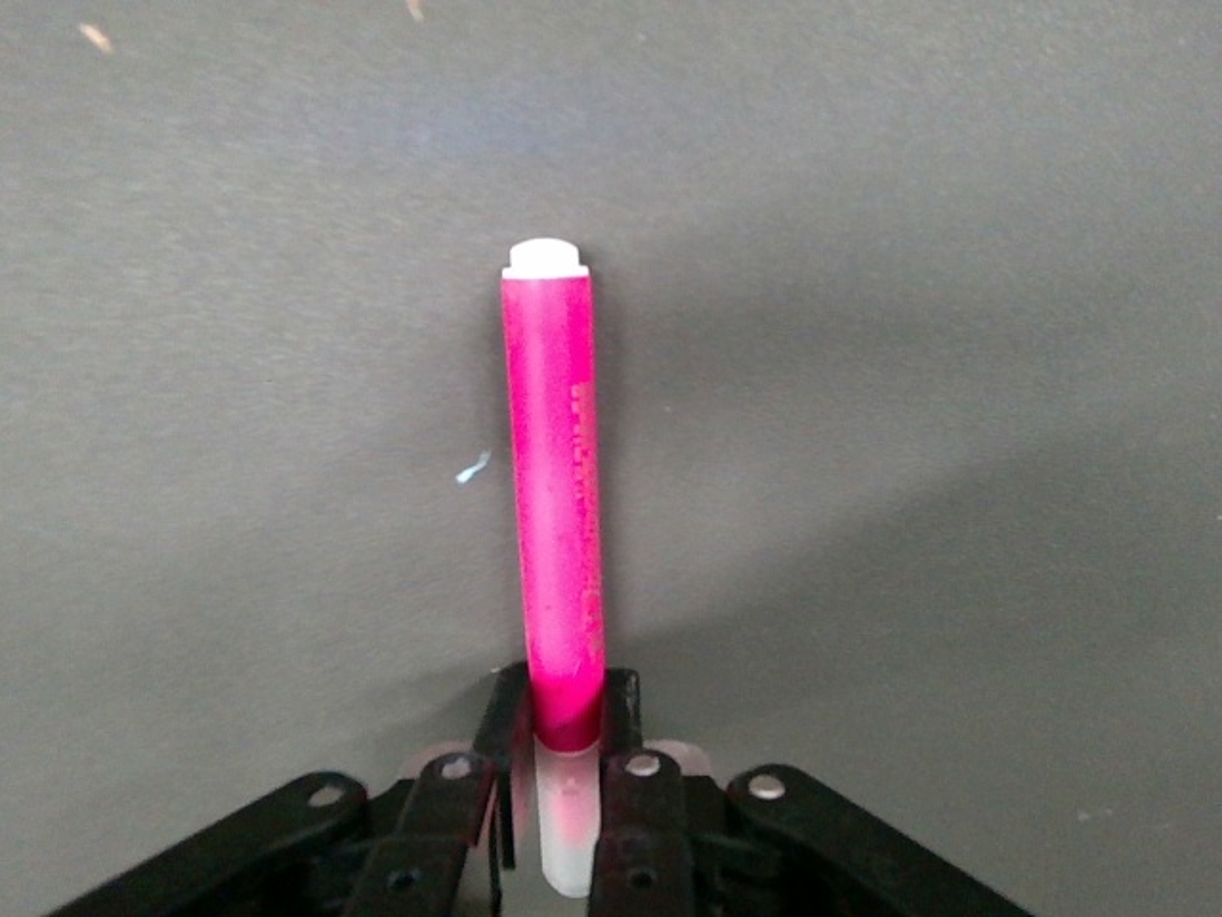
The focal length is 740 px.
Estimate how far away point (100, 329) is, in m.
0.141
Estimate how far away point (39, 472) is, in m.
0.147
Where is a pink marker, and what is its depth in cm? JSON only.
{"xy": [548, 554], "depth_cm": 13.7}
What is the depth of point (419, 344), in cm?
14.5
